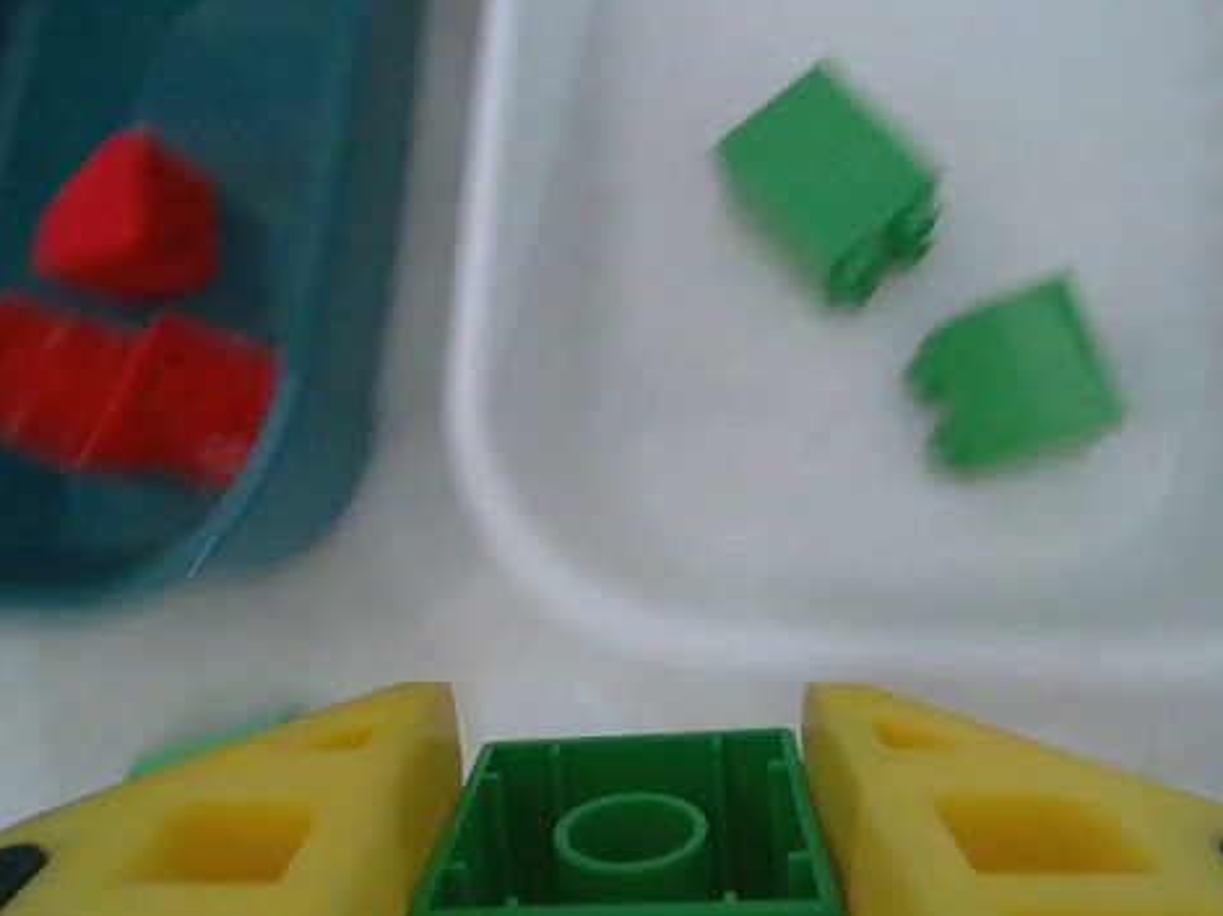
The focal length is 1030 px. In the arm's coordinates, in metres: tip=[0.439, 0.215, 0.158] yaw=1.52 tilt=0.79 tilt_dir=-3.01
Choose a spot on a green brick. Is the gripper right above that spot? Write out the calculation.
Green brick: pixel (623, 844)
Going straight down, the gripper lands at: (626, 737)
Gap right in the picture ≈ 0.000 m
Gap up in the picture ≈ -0.008 m
Picture right, in the arm's axes = (cos(yaw), sin(yaw)) = (cos(1.52), sin(1.52)) = (0.051, 0.999)
Picture up, in the arm's axes = (-sin(yaw), cos(yaw)) = (-0.999, 0.051)
Move = gap right × picture right + gap up × picture up = 0.000 × (0.051, 0.999) + (-0.008) × (-0.999, 0.051) = (0.008, 0.000) m
New position = tip + move = (0.439, 0.215) + (0.008, 0.000) = (0.447, 0.215) m
Distance to move = √(0.008² + 0.000²) = 0.008 m
Lined up (within 0.02 m)? 0.008 < 0.02, so yes
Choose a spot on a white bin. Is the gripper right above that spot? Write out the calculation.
White bin: pixel (480, 323)
Going straight down, the gripper lands at: (626, 737)
Gap right in the picture ≈ -0.041 m
Gap up in the picture ≈ 0.069 m
Picture right, in the arm's axes = (cos(yaw), sin(yaw)) = (cos(1.52), sin(1.52)) = (0.051, 0.999)
Picture up, in the arm's axes = (-sin(yaw), cos(yaw)) = (-0.999, 0.051)
Move = gap right × picture right + gap up × picture up = -0.041 × (0.051, 0.999) + 0.069 × (-0.999, 0.051) = (-0.071, -0.037) m
New position = tip + move = (0.439, 0.215) + (-0.071, -0.037) = (0.368, 0.178) m
Distance to move = √((-0.071)² + (-0.037)²) = 0.080 m
Lined up (within 0.02 m)? 0.080 ≥ 0.02, so no
